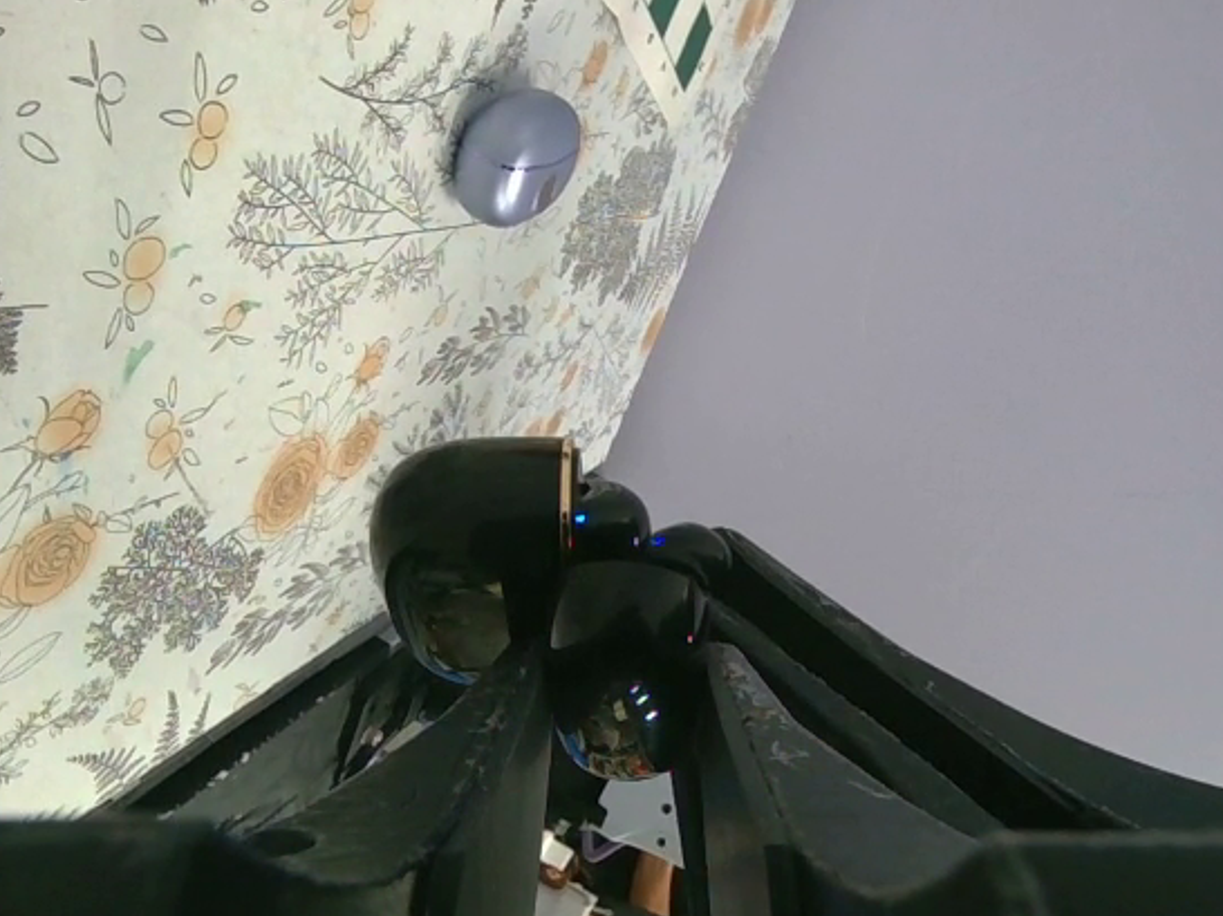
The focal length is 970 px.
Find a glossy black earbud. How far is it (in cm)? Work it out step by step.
Position in the image: (473, 529)
Opposite edges: (372, 561), (567, 561)
Apparent size = 567 - 372 = 195 px
Actual size ≈ 2.9 cm
Depth = focal length × actual size / apparent size = 970 × 2.9 / 195 = 14.4 cm
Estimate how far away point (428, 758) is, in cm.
9.3
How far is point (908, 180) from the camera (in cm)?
72.8
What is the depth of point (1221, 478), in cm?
73.0
